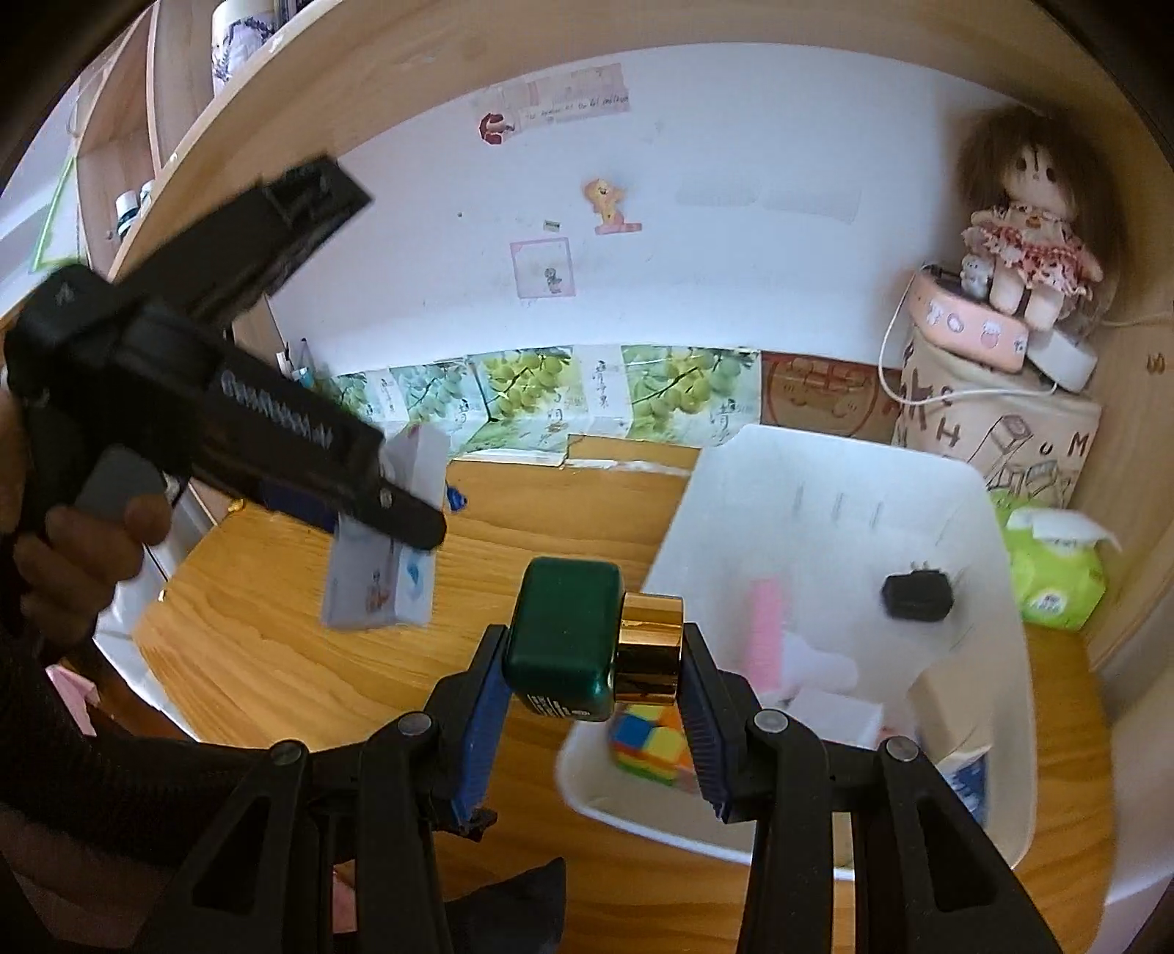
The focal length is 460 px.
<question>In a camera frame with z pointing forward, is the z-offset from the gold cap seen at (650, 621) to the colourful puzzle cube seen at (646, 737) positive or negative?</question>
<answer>Positive</answer>
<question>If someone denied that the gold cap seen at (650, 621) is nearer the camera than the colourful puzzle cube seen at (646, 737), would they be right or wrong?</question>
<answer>Wrong</answer>
